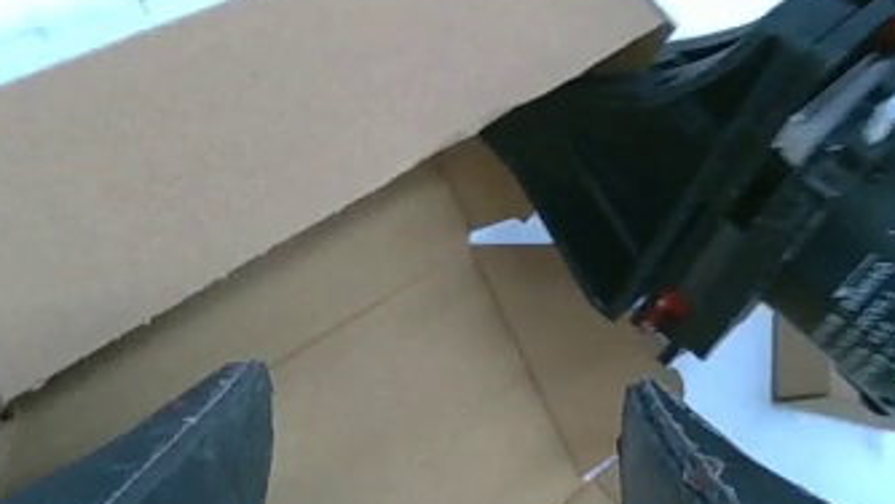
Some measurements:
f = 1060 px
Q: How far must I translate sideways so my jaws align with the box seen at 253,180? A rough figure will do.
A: Best guess: 3 centimeters to the left.
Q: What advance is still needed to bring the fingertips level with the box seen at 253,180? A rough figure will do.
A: 5 centimeters from the fingertips.
